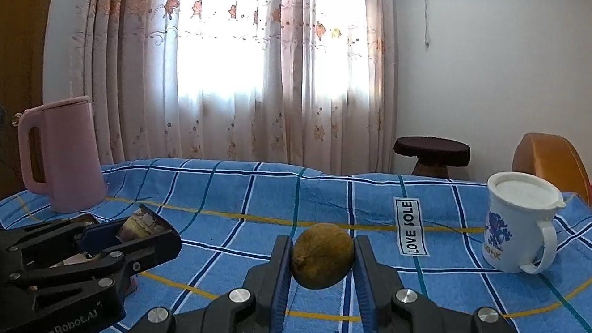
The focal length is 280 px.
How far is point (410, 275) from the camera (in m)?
0.266
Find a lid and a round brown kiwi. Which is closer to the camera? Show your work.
Lid: at (524, 188), depth ≈ 25.7 cm
Round brown kiwi: at (322, 261), depth ≈ 10.2 cm
Depths: 10.2 < 25.7
Closer to the camera: round brown kiwi
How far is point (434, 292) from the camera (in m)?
0.237
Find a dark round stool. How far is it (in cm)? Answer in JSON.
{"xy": [432, 153], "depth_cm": 185.5}
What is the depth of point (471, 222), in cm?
33.2
